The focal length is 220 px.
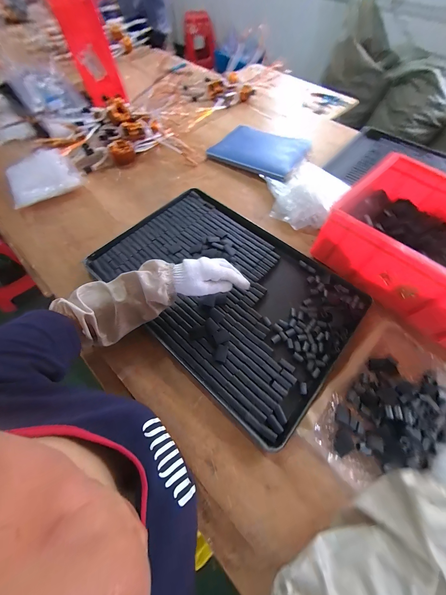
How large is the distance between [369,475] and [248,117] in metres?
1.263

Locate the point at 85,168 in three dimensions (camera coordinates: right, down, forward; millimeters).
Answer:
(-479, -447, 753)

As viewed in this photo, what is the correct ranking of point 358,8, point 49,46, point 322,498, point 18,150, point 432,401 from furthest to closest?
point 358,8
point 49,46
point 18,150
point 432,401
point 322,498

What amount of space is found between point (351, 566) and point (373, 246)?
1.584 feet

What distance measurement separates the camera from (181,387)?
0.425 m

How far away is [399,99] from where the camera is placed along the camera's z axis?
1.534 meters

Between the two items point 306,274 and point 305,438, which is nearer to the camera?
point 305,438

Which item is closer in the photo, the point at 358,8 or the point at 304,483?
the point at 304,483

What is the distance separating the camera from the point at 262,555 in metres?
0.320

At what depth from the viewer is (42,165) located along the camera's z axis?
68.9 cm

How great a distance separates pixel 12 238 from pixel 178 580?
2.701ft

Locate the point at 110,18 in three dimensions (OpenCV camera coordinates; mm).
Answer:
(-671, -1667, 1300)

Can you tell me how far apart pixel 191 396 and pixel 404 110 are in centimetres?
232.9

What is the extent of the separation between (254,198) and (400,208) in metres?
0.391

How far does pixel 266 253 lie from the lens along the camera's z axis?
566 millimetres

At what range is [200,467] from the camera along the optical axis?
370 mm

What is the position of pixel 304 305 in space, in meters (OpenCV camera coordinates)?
(0.188, 0.019, 0.498)

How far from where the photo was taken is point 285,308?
0.493 metres

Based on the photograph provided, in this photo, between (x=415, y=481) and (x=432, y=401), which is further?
(x=432, y=401)

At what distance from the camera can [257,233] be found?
0.590 metres

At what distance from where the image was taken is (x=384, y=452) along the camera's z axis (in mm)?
379

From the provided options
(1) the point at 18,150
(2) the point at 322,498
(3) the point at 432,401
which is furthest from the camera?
(1) the point at 18,150

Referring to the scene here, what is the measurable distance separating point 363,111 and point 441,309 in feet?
7.114
